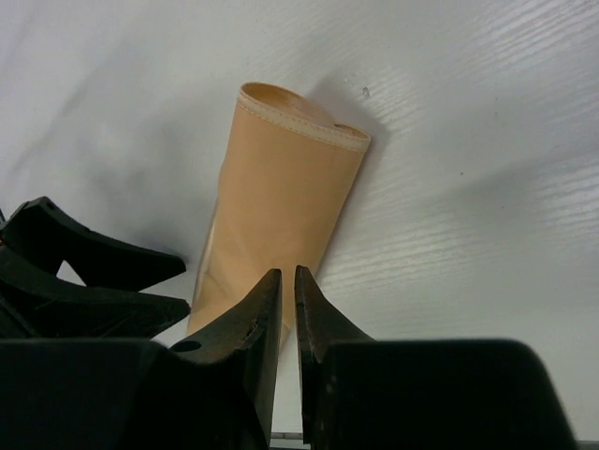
1. In this picture, how far from the camera is the point at column 295, row 61?
224 mm
2. In this picture, how far from the camera is the point at column 390, row 103?
208 mm
3. In this picture, how far from the camera is the point at column 77, row 115?
331 mm
